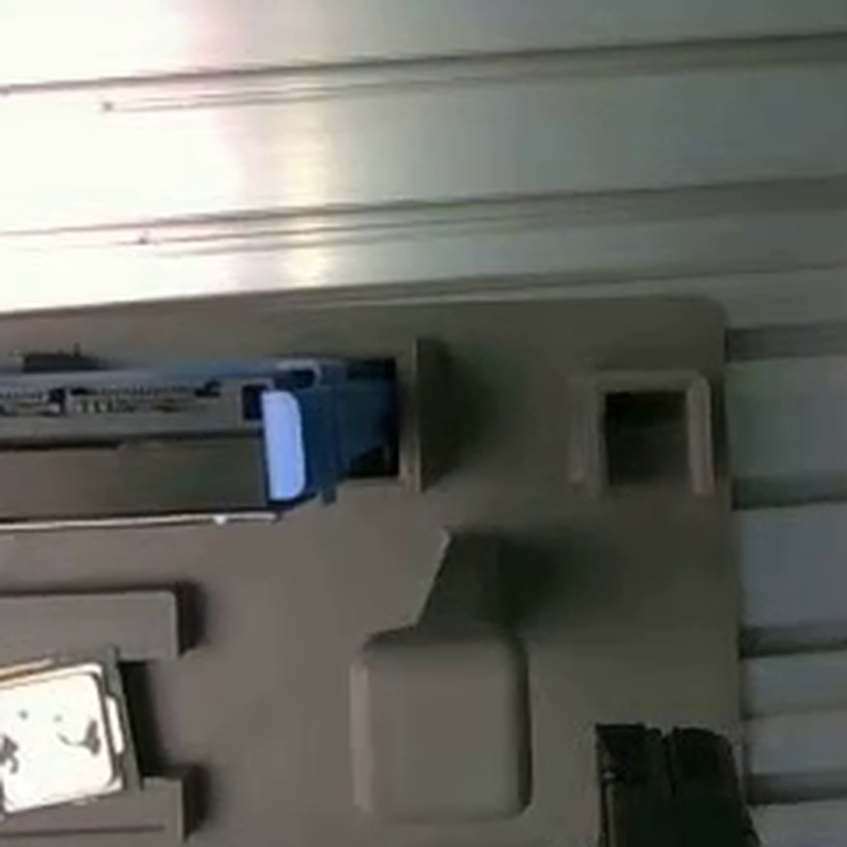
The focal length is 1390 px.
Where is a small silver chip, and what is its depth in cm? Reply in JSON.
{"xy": [57, 736], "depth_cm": 34.5}
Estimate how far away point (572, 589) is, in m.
0.365
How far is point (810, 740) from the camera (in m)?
0.370
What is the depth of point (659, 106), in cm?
37.8
